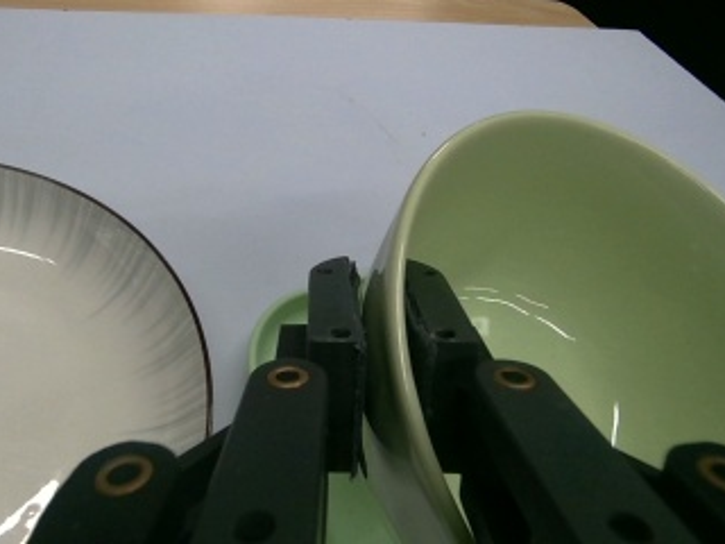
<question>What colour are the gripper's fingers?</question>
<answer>The gripper's fingers are black.</answer>
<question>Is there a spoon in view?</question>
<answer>No, there isn't one.</answer>
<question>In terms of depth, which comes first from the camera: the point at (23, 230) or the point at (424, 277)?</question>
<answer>the point at (424, 277)</answer>
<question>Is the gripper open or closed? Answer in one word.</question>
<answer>Closed</answer>
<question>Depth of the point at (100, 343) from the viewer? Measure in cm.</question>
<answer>16.3cm</answer>
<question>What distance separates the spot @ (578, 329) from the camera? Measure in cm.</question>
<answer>13.7cm</answer>
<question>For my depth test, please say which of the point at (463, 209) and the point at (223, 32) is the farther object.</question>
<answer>the point at (223, 32)</answer>
